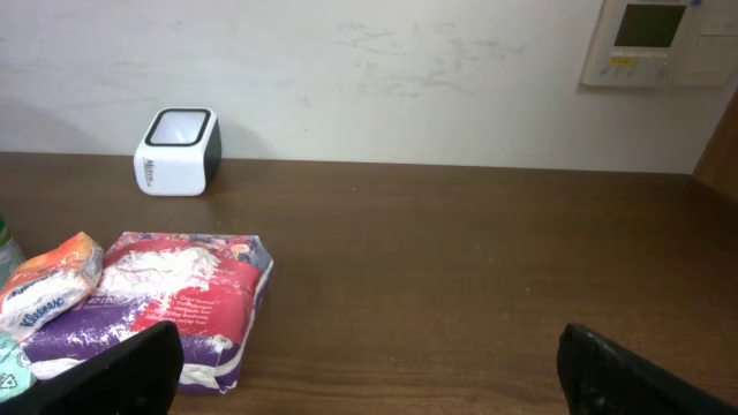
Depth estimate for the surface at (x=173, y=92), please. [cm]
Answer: 57.7cm.
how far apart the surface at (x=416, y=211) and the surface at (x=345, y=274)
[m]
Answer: 0.160m.
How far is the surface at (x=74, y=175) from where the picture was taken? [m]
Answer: 0.551m.
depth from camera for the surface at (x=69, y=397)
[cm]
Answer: 6.2cm.
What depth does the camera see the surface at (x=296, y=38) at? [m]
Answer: 0.539m.
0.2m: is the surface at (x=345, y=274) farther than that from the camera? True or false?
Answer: True.
